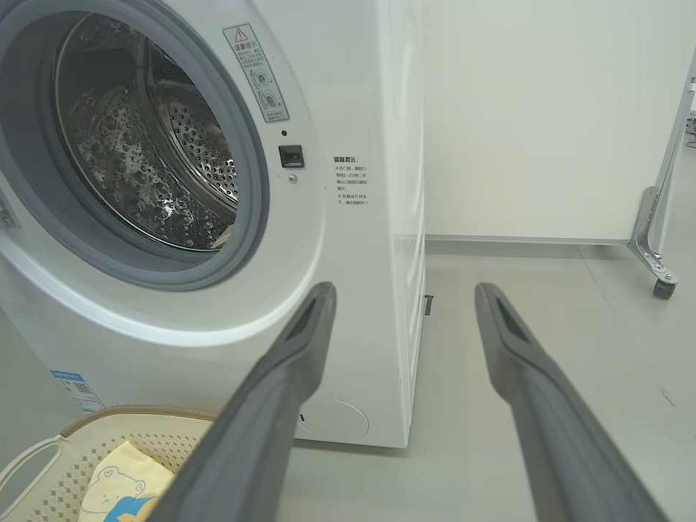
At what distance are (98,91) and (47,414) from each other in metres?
0.599

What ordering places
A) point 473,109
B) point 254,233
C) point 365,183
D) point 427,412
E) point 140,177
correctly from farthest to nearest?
1. point 473,109
2. point 140,177
3. point 427,412
4. point 254,233
5. point 365,183

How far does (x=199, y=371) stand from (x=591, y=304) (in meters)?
0.846

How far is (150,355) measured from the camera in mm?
508

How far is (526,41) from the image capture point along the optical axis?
0.762m

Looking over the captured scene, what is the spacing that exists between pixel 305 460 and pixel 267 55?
0.543 meters

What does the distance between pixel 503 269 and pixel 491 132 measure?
37.6cm

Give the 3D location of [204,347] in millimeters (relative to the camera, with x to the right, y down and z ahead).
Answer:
(-186, 113, 475)

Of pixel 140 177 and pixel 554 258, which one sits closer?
pixel 140 177

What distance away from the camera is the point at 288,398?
7.5cm

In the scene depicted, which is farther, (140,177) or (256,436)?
(140,177)

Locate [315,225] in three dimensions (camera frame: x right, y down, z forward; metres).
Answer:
(-0.033, -0.035, 0.371)

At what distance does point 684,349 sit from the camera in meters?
0.623

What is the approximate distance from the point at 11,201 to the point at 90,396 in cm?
33.0

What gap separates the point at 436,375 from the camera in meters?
0.669

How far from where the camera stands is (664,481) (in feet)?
1.378

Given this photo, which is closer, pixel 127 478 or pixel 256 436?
pixel 256 436

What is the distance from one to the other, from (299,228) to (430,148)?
64.6 centimetres

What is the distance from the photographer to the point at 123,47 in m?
0.667

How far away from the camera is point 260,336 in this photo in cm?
44.1

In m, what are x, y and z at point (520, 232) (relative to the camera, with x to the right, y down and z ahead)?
(0.484, -0.083, 0.953)

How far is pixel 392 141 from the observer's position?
0.317 metres

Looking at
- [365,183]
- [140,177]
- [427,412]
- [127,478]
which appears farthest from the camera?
[140,177]
